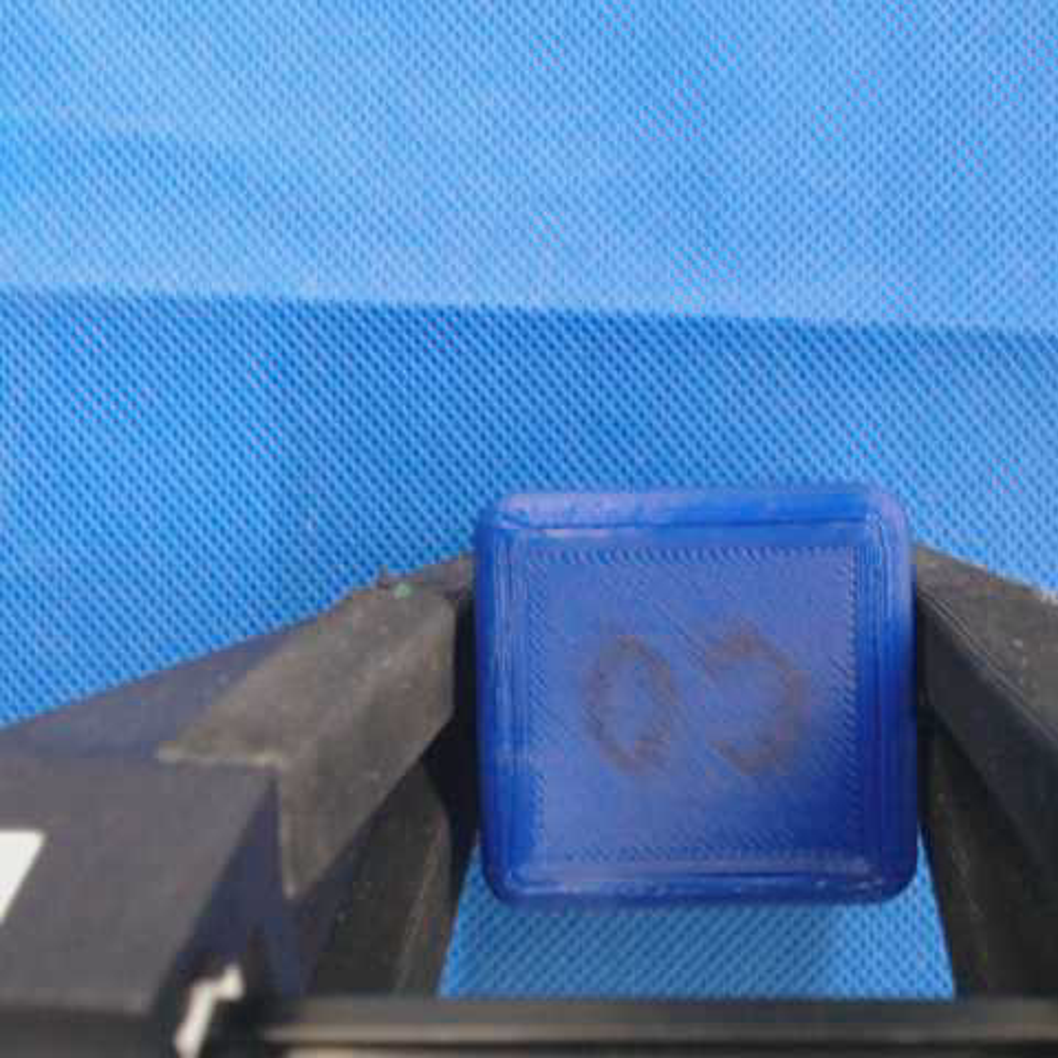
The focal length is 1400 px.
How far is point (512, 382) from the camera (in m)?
0.173
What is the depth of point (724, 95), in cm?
17.1
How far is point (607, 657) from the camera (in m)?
0.133
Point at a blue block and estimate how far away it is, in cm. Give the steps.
Pixel: (691, 686)
Opposite edges: (479, 699), (911, 693)
Size in pixels = √((911 - 479)² + (699 - 693)²) = 432 px
True size ≈ 4.1 cm
Depth = focal length × true size / size in pixels = 1400 × 4.1 / 432 = 13.3 cm
